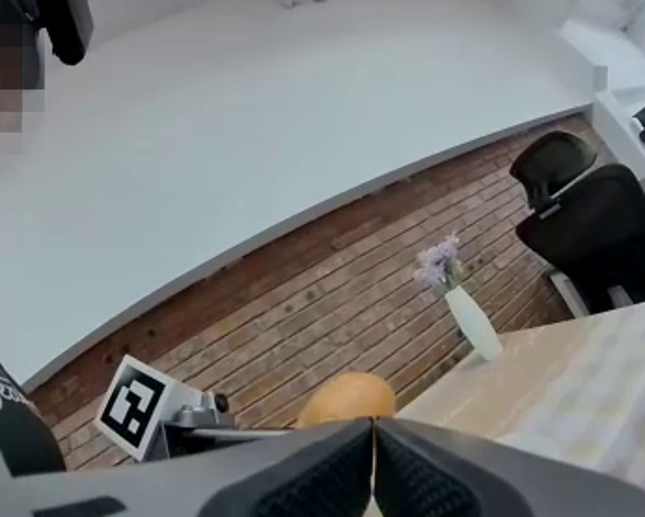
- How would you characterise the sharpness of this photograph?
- The photograph is somewhat soft, with little fine detail visible in the background.
- Which is nearer in depth, the surface at (435,236) or the bun at (343,402)?
- the bun at (343,402)
- depth from camera for the surface at (224,90)
I need it in cm.
- 114.0 centimetres
- Please tell me the depth of the surface at (429,62) as seen from the camera. I need it in cm.
- 132.4 centimetres
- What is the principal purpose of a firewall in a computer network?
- A firewall monitors and filters network traffic in order to block unauthorised access.
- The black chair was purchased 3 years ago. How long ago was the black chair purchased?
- The black chair was purchased 3 years ago.
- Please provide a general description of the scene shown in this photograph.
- The photograph shows a tilted view of a room from just behind a pair of dark gripper fingers, with a rounded orange-tan object just beyond their tips. A pale table holding a vase of flowers is at the right, with a black chair behind it. A plain white wall and a brown plank-patterned floor fill much of the background.
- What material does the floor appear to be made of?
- The floor appears to be made of wood or a wood-effect material laid in narrow planks.
